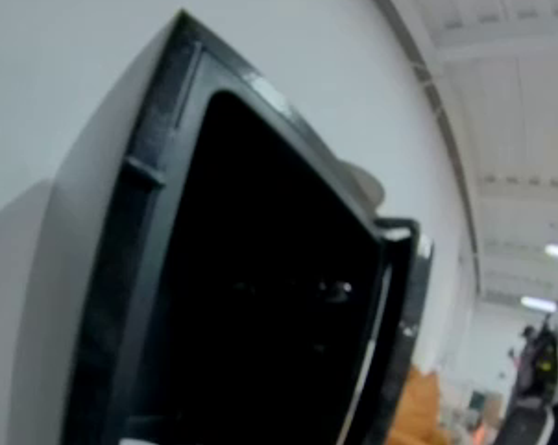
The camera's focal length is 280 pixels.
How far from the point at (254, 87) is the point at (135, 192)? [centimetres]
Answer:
Around 11.6 centimetres.
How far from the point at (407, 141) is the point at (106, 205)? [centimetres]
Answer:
Around 186.0 centimetres.
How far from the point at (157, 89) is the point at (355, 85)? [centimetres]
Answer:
Around 126.1 centimetres.
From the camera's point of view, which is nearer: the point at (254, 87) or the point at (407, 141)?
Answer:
The point at (254, 87).
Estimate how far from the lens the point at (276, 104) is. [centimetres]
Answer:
Around 21.0 centimetres.
